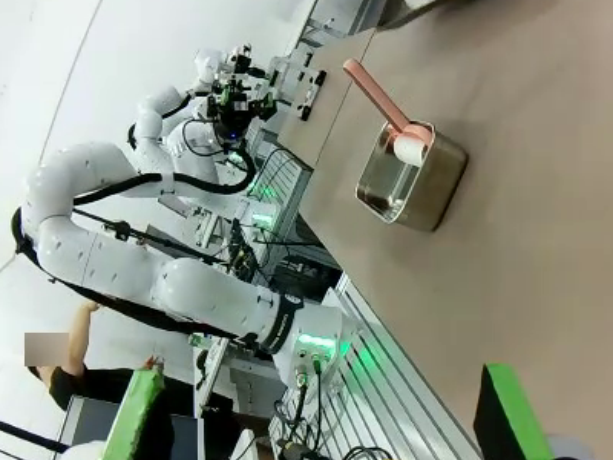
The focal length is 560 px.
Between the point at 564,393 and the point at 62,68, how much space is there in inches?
163.21

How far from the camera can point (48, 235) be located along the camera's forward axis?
955mm

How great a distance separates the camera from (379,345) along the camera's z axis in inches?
38.76

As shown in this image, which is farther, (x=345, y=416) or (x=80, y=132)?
(x=80, y=132)

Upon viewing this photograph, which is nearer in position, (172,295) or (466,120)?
(466,120)

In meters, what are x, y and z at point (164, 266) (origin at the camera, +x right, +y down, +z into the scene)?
(-0.280, 0.071, 1.071)

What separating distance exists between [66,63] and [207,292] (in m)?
3.409

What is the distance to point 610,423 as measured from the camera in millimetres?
314

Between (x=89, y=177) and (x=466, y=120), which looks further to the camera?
(x=89, y=177)

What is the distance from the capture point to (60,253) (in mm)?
968

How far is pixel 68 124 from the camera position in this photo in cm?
387.8

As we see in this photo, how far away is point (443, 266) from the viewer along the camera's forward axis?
597 millimetres

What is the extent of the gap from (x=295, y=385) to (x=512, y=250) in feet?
2.463

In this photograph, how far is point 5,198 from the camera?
389.2 centimetres

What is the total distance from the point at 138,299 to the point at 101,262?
4.11 inches

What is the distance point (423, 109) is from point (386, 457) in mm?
539

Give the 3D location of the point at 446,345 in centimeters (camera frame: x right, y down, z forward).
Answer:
(14.0, 11.6, 53.5)

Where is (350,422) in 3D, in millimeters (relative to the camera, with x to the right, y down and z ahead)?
(78, 353, 977)

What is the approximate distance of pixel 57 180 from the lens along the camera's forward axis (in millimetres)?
973

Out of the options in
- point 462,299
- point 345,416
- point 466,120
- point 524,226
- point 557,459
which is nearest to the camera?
point 557,459

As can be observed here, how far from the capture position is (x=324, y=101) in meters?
2.308

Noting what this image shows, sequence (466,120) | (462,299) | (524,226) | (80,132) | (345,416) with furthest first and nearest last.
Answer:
(80,132) > (345,416) > (466,120) > (462,299) > (524,226)

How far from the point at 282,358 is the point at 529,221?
76.2cm
